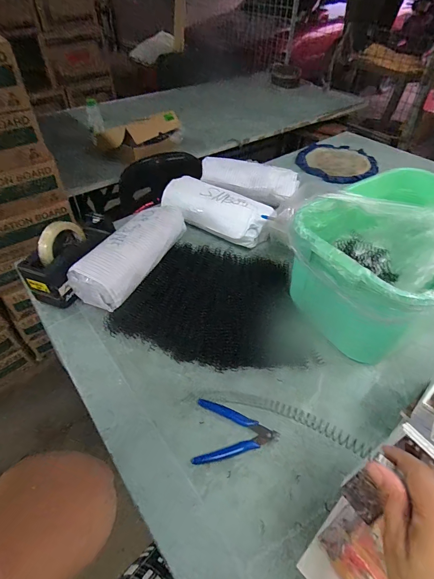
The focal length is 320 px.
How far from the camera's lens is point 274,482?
407mm

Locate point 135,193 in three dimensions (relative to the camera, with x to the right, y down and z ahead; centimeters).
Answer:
(-33.8, -39.6, 130.4)

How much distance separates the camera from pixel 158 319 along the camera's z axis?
1.909 feet

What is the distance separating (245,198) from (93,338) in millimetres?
449

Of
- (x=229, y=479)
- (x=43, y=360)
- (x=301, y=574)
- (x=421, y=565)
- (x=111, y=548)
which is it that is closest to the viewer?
(x=421, y=565)

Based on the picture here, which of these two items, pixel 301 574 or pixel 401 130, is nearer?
pixel 301 574

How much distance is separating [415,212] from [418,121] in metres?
1.997

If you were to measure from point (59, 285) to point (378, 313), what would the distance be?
0.562 m

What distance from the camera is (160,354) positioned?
54.2cm

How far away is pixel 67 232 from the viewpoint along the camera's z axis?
24.99 inches

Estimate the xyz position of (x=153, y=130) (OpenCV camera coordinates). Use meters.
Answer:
(-0.283, -0.708, 1.409)

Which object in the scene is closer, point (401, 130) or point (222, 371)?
point (222, 371)

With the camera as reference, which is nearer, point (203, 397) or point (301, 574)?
point (301, 574)

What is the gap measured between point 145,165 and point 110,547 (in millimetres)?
1211

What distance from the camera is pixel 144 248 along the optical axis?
61.4cm

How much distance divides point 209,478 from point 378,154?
1.146 meters

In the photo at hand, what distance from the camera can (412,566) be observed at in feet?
0.659

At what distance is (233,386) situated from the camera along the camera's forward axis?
49.9 centimetres

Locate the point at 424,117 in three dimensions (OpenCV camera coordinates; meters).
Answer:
(1.318, -1.092, 2.002)

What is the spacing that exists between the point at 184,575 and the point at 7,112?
3.684ft

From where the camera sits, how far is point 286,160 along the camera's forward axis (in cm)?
106.3

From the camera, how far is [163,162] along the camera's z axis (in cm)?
133.4

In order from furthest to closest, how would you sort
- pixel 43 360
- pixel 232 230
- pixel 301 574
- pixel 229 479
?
pixel 43 360
pixel 232 230
pixel 229 479
pixel 301 574
